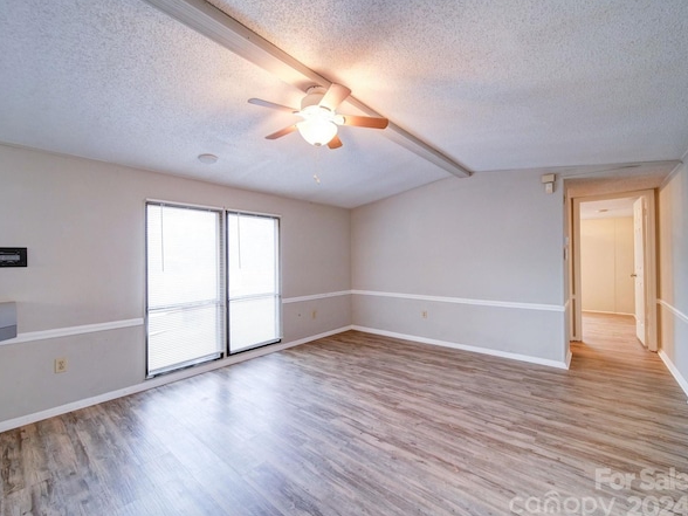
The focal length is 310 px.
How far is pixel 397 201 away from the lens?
5.47 m

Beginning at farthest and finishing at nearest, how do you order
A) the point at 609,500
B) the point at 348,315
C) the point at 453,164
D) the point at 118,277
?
the point at 348,315
the point at 453,164
the point at 118,277
the point at 609,500

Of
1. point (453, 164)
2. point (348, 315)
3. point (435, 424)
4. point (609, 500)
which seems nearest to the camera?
point (609, 500)

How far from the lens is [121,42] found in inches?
65.4

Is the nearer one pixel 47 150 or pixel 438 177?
pixel 47 150

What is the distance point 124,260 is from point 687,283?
5727mm

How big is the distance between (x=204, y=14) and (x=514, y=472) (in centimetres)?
322

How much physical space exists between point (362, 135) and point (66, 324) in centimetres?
336

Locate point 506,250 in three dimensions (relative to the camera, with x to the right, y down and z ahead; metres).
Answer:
(2.28, -0.10, 4.36)

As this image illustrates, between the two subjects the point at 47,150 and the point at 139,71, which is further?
the point at 47,150

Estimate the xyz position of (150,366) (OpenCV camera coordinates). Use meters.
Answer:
(-2.18, 1.23, 3.47)

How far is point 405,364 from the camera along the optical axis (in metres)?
4.11

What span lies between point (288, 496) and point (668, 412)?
3362 millimetres

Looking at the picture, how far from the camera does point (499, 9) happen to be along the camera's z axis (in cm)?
147

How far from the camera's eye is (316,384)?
11.4ft

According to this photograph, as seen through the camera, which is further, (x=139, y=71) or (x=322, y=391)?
(x=322, y=391)

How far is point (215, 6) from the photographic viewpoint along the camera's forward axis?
1.51 metres

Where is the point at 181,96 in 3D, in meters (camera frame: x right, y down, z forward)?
(-1.16, -1.16, 2.19)

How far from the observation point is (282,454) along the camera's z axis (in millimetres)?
2255

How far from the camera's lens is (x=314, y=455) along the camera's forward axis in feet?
7.34

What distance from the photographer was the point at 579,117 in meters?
2.50

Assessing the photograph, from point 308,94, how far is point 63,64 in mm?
1434

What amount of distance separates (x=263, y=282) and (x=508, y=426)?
11.4ft
